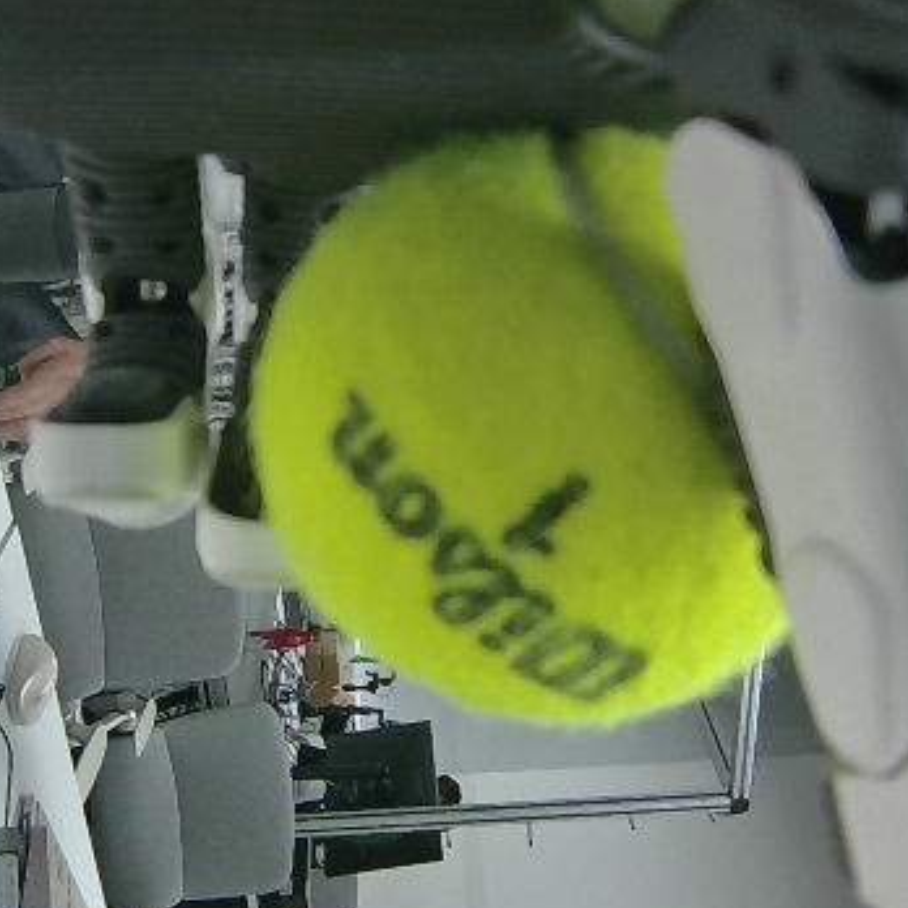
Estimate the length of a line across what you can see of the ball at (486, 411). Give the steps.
Real size ≈ 5.4 cm
Edge pixels: (422, 154), (565, 727)
Size in the image = √((565 − 422)² + (727 − 154)²) = 591 px
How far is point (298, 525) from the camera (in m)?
0.108
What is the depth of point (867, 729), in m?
0.085
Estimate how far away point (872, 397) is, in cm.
7.6
